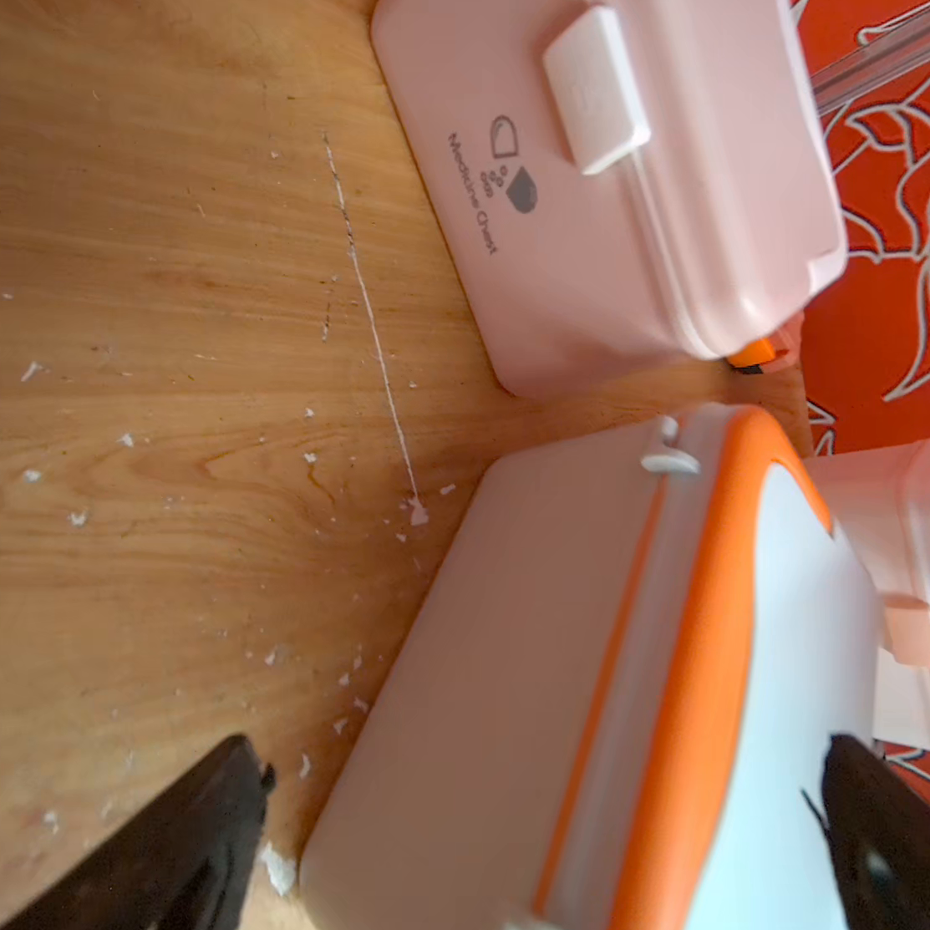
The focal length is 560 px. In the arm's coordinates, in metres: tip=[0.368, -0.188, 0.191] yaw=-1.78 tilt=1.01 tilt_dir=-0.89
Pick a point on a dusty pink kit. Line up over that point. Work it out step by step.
Dusty pink kit: at (602, 179)
Where the gripper would land: (228, 674)
Gap right in the picture ~ 0.082 m
Gap up in the picture ~ 0.180 m
Picture right, in the arm's axes = (cos(yaw), sin(yaw)) = (cos(-1.78), sin(-1.78)) = (-0.208, -0.978)
Picture up, in the arm's axes = (-sin(yaw), cos(yaw)) = (0.978, -0.208)
Move = gap right * picture right + gap up * picture up = 0.082 * (-0.208, -0.978) + 0.180 * (0.978, -0.208) = (0.159, -0.118) m
New position = tip + move = (0.368, -0.188) + (0.159, -0.118) = (0.527, -0.306) m
Length of the move = sqrt(0.159**2 + (-0.118)**2) = 0.198 m
Lined up before the move (within 0.02 m)? 0.198 >= 0.02, so no
